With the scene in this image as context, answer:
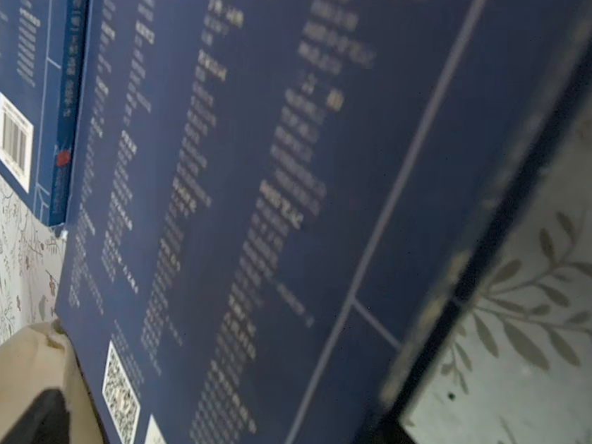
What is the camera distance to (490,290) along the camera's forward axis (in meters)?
0.13

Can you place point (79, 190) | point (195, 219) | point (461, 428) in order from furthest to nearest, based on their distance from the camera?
point (79, 190) > point (461, 428) > point (195, 219)

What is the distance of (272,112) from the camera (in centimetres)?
9.1

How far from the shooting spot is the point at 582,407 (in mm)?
120

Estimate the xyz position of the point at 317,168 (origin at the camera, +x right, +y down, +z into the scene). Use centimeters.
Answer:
(0.3, -0.9, 8.6)

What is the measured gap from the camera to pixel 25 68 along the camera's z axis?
0.532ft

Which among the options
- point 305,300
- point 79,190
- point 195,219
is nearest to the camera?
point 305,300

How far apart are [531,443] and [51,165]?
0.16 m

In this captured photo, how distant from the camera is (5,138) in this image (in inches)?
7.30

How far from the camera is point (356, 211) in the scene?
8.2 cm

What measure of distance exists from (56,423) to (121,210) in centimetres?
6.2

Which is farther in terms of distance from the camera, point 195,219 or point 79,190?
point 79,190

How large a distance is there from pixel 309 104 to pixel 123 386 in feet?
0.39

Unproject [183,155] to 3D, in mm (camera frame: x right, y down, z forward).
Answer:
(-29, -16, 115)

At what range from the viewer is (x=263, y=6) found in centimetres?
8.8

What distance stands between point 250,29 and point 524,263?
80mm

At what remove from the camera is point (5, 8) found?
0.16m

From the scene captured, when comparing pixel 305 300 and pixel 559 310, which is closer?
pixel 305 300

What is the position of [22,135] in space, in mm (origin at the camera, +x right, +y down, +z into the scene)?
(-113, -32, 176)

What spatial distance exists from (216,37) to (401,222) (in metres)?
0.05

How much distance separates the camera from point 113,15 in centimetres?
12.6

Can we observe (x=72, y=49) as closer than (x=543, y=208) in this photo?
No

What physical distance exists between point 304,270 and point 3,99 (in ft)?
0.53
